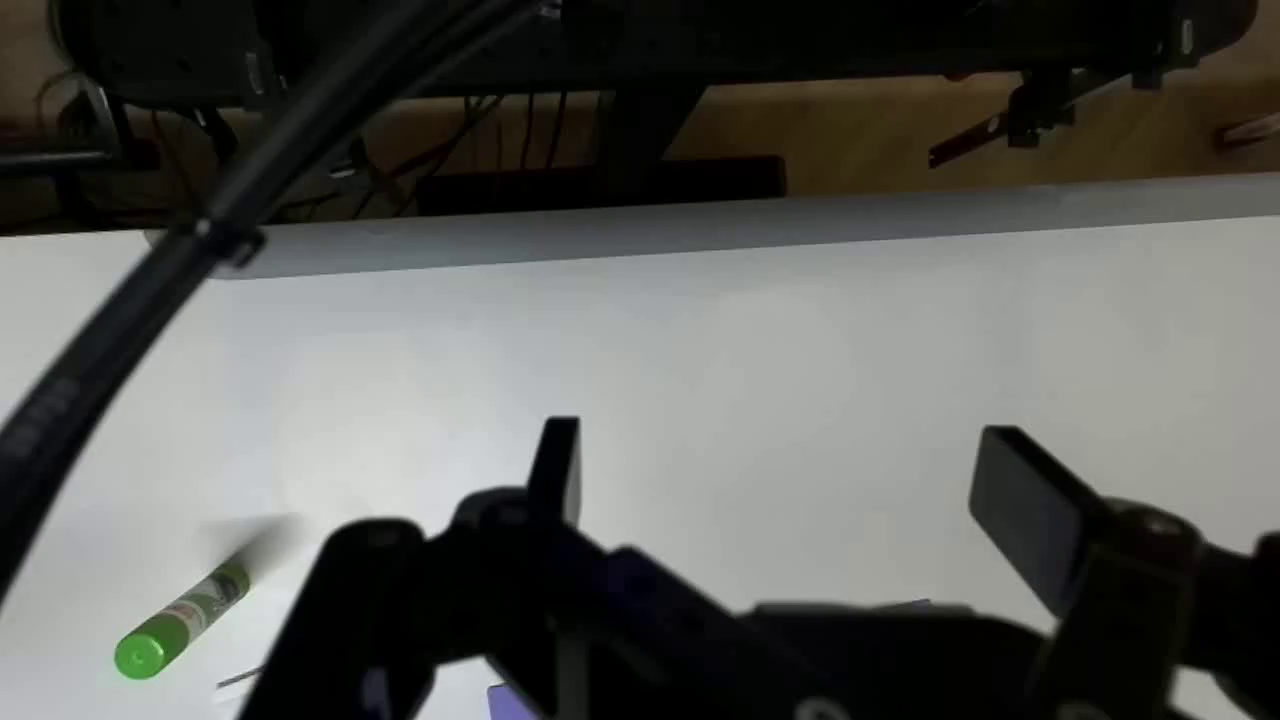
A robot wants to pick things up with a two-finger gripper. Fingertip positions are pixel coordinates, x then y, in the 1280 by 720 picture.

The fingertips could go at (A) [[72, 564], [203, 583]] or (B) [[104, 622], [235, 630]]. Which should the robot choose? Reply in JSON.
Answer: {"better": "B", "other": "misses"}

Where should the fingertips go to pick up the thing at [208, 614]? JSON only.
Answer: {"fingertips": [[138, 601], [202, 659]]}

